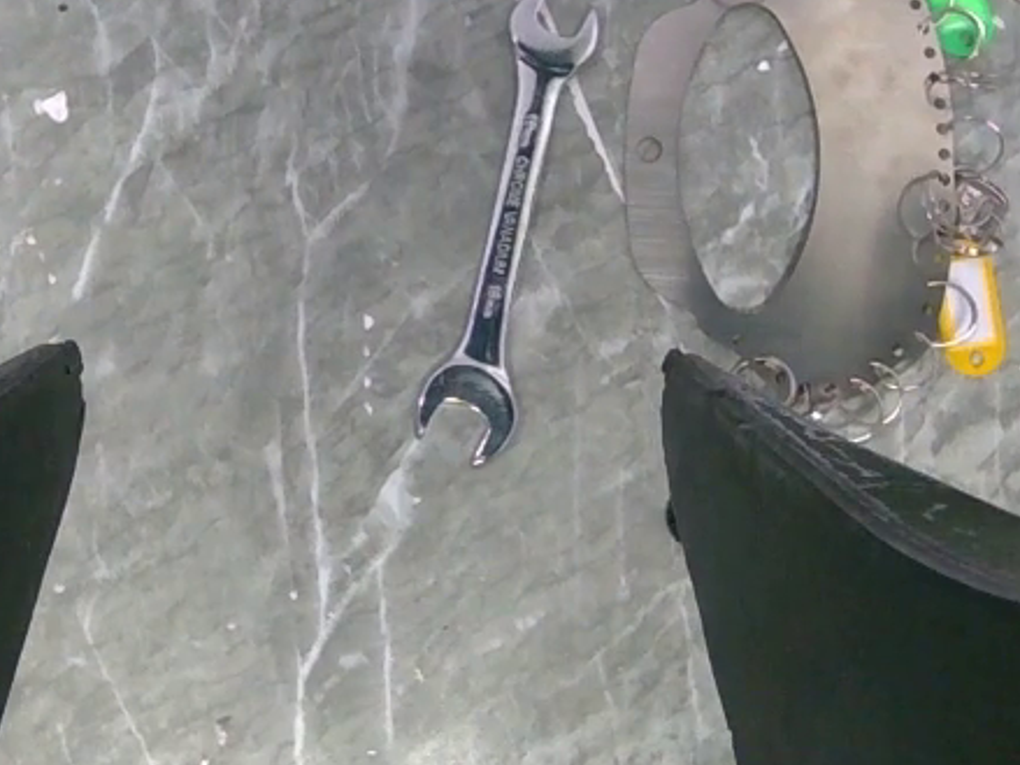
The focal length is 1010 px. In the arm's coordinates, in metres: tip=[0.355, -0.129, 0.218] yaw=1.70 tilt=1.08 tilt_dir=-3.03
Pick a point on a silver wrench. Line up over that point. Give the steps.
Silver wrench: at (470, 382)
Spot straight below the gripper: (368, 414)
Error right in the picture ≈ 0.035 m
Error up in the picture ≈ 0.012 m
Picture right, in the arm's axes = (cos(yaw), sin(yaw)) = (cos(1.70), sin(1.70)) = (-0.129, 0.992)
Picture up, in the arm's axes = (-sin(yaw), cos(yaw)) = (-0.992, -0.129)
Move = error right × picture right + error up × picture up = 0.035 × (-0.129, 0.992) + 0.012 × (-0.992, -0.129) = (-0.016, 0.033) m
Goal = tip + move = (0.355, -0.129) + (-0.016, 0.033) = (0.339, -0.096) m
Distance to move = √((-0.016)² + 0.033²) = 0.037 m
Lined up already (within 0.02 m)? 0.037 ≥ 0.02, so no
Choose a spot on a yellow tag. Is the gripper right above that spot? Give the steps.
Yellow tag: at (967, 319)
Spot straight below the gripper: (368, 414)
Error right in the picture ≈ 0.213 m
Error up in the picture ≈ 0.036 m
Picture right, in the arm's axes = (cos(yaw), sin(yaw)) = (cos(1.70), sin(1.70)) = (-0.129, 0.992)
Picture up, in the arm's axes = (-sin(yaw), cos(yaw)) = (-0.992, -0.129)
Move = error right × picture right + error up × picture up = 0.213 × (-0.129, 0.992) + 0.036 × (-0.992, -0.129) = (-0.063, 0.207) m
Goal = tip + move = (0.355, -0.129) + (-0.063, 0.207) = (0.292, 0.078) m
Distance to move = √((-0.063)² + 0.207²) = 0.216 m
Lined up (within 0.02 m)? 0.216 ≥ 0.02, so no
